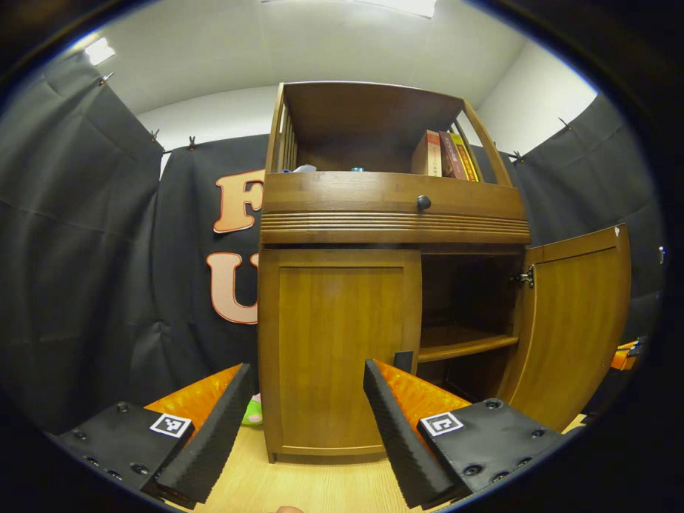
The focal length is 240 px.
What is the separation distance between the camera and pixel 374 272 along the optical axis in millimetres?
401

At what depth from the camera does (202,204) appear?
92.8 centimetres

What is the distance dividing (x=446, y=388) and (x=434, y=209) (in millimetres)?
714

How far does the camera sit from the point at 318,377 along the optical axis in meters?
0.37

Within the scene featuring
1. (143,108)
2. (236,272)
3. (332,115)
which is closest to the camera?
(332,115)

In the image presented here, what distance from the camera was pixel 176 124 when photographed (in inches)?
53.58

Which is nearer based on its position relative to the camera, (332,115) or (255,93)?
(332,115)

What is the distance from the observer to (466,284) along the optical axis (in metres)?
0.68

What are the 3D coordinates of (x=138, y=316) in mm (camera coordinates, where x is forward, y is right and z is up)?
(626, -765, -267)

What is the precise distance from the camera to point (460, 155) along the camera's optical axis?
61.4cm

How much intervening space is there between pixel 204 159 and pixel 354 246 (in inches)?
42.18

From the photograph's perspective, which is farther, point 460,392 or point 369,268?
point 460,392

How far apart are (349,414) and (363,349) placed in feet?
0.54

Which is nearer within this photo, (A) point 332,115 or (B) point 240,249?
(A) point 332,115

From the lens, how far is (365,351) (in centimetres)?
38.2

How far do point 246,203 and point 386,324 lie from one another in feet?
2.73

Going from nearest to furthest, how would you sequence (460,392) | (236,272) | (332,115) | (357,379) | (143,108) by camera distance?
(357,379) → (460,392) → (332,115) → (236,272) → (143,108)

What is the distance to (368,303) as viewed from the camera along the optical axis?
0.39 meters

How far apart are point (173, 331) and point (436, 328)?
3.295 feet

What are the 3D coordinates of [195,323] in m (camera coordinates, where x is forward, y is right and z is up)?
(0.862, -0.639, -0.341)

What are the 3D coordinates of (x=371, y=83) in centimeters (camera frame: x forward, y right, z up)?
(55.7, 12.5, 61.9)

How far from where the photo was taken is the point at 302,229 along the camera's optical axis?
0.39 meters

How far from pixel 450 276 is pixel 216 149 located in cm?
126.8
